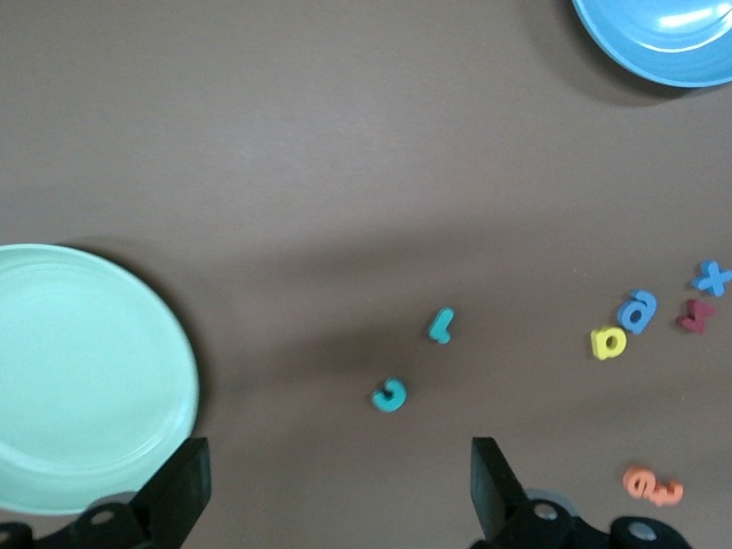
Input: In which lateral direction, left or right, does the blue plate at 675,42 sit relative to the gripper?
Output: right
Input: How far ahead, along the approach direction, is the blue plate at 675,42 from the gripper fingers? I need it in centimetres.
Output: 18 cm
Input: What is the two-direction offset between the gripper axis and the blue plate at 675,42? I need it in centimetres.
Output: 24 cm to the right; 22 cm up
